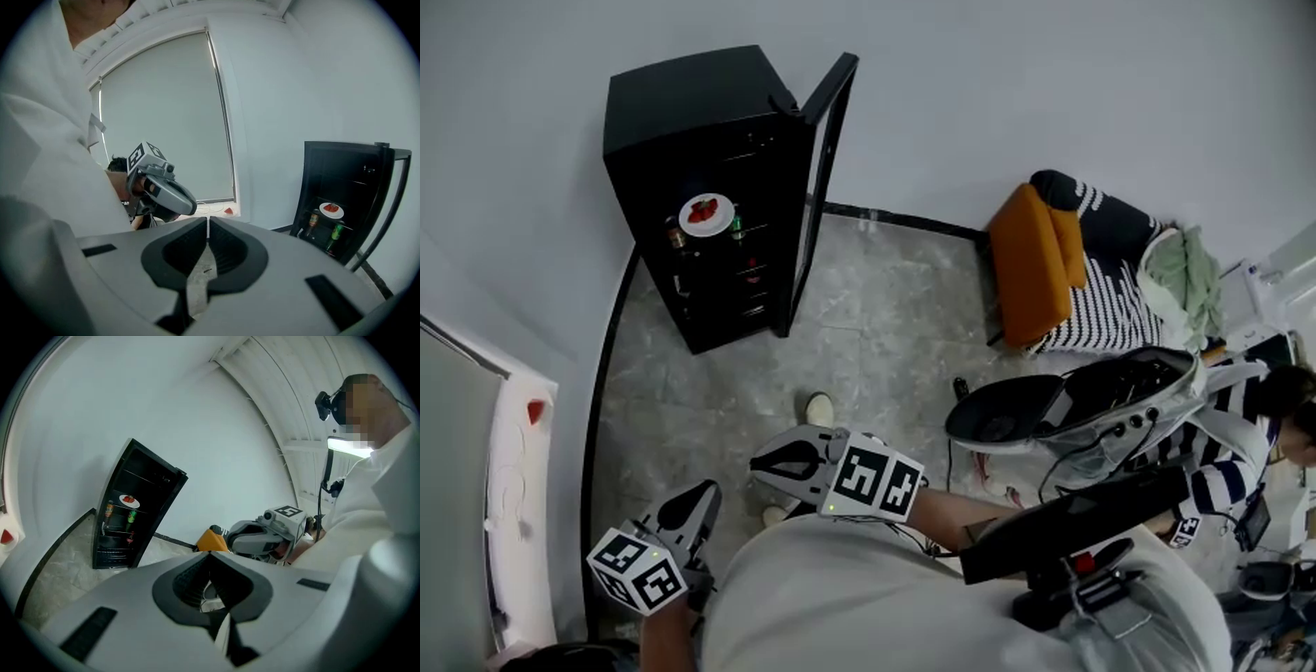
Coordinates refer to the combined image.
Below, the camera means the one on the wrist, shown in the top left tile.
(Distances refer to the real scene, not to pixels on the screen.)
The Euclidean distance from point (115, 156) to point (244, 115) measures 87.8 cm.
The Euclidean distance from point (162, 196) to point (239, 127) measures 53.0 cm.
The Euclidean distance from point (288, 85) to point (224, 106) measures 41.1 cm.
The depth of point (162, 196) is 14.8 cm.
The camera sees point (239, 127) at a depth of 53.6 cm.
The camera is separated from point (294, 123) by 48.0 cm.
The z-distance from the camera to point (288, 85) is 40.3 cm.
